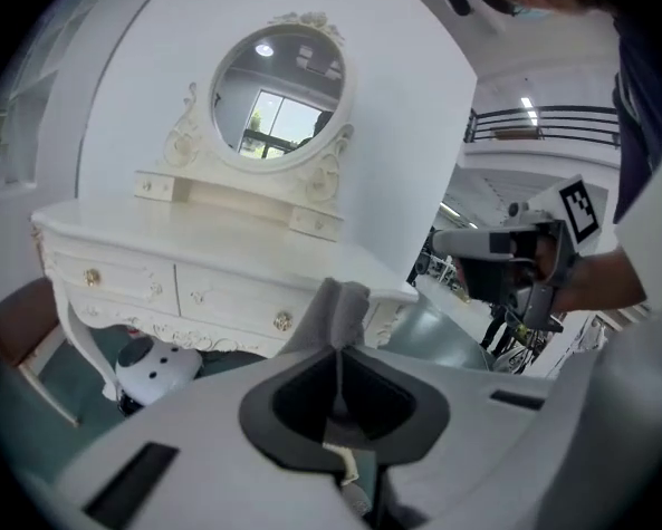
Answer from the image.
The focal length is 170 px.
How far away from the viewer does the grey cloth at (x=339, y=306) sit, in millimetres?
106 mm

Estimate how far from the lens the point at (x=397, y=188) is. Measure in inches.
27.1 in

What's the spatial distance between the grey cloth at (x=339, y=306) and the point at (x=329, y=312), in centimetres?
0.8 cm

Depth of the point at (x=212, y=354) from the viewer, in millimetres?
760 mm

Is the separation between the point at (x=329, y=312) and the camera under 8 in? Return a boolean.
true

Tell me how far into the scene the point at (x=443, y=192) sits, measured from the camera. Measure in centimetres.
76.3 cm

